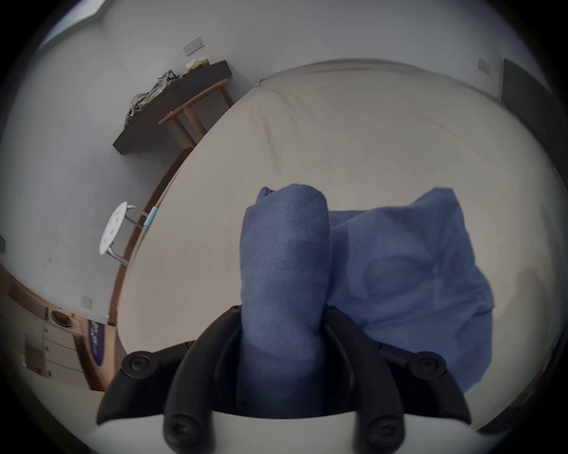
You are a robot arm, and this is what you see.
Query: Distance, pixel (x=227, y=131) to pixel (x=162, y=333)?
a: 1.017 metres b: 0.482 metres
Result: b
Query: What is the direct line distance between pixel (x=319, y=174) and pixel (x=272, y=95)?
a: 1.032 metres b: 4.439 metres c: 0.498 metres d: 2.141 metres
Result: c
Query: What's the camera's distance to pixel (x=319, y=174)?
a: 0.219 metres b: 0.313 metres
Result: a
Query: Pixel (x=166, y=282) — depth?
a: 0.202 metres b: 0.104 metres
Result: a
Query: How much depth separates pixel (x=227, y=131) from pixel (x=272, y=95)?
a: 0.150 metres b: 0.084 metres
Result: b
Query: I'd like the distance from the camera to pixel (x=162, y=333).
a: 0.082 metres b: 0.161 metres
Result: b
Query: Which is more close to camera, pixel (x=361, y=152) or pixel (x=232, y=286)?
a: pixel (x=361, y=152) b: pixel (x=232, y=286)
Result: b
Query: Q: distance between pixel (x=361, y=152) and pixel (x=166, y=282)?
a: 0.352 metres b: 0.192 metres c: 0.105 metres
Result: a
